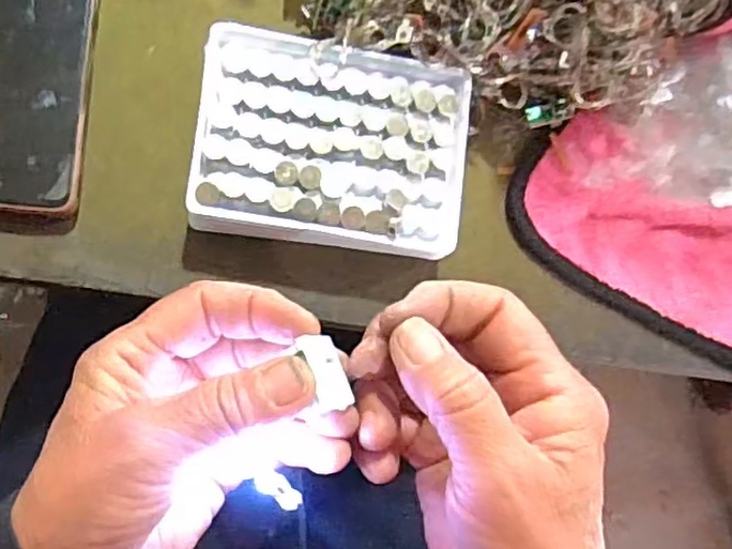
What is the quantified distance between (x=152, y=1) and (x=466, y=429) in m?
0.271

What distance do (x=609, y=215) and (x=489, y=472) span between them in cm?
21.4

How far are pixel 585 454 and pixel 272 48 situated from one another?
23.0 cm

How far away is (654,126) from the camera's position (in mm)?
412

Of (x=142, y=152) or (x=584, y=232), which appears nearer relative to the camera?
(x=142, y=152)

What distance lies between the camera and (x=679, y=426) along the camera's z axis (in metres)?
1.198

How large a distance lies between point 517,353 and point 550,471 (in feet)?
0.144

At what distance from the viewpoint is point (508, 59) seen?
352 mm

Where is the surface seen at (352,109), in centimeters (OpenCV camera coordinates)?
(-0.9, -7.7, 34.3)

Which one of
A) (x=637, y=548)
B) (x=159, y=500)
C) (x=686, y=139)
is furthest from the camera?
(x=637, y=548)

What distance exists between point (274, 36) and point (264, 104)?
35mm

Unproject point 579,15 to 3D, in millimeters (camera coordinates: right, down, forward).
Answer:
(95, -117, 356)

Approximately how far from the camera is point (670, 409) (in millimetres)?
1196

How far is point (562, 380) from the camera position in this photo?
0.250m

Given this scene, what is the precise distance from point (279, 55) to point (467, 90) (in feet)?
0.306

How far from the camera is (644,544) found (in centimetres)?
114.9

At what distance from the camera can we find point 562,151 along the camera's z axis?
1.294ft

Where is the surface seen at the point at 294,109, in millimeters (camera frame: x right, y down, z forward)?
(-36, -76, 334)

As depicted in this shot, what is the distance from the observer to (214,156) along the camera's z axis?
0.319 meters

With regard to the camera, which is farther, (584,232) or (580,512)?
(584,232)

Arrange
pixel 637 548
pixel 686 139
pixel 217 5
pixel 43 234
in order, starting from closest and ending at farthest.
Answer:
pixel 43 234 < pixel 217 5 < pixel 686 139 < pixel 637 548

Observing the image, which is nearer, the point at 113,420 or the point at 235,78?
the point at 113,420

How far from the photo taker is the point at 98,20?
13.62 inches
